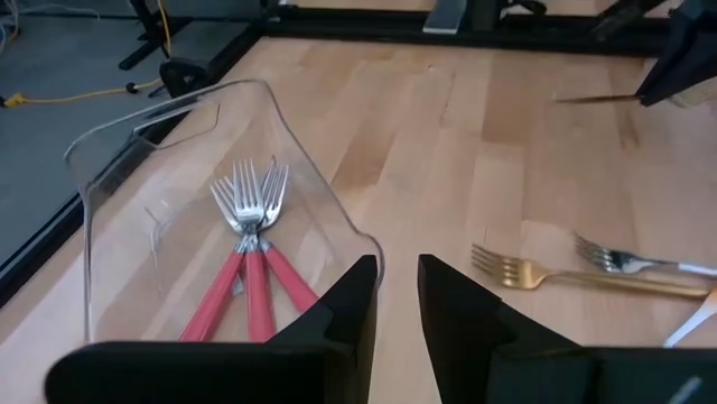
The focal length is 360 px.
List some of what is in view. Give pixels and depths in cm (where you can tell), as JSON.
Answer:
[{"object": "gold fork", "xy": [583, 278], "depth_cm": 28.4}, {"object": "clear container", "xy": [123, 146]}]

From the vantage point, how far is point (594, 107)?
1.364 ft

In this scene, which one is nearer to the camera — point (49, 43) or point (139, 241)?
point (139, 241)

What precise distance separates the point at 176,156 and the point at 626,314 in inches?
18.57

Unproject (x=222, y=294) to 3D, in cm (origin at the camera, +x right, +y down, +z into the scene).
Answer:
(-11.5, 7.3, 29.7)

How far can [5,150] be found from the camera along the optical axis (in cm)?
199.3

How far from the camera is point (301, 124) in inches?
17.75

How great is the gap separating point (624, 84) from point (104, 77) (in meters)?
2.938

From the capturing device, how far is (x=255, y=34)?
24.11 inches

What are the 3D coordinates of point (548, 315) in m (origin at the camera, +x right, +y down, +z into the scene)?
(0.140, 0.083, 0.270)

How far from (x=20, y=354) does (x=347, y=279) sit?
0.356 m

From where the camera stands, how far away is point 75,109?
220.4 centimetres

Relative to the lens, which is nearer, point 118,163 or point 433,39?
point 118,163

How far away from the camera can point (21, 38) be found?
297.3cm

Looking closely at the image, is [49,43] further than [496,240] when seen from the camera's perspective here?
Yes

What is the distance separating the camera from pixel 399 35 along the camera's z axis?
21.60 inches

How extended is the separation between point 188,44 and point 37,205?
4.970ft

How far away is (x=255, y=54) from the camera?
0.580 meters
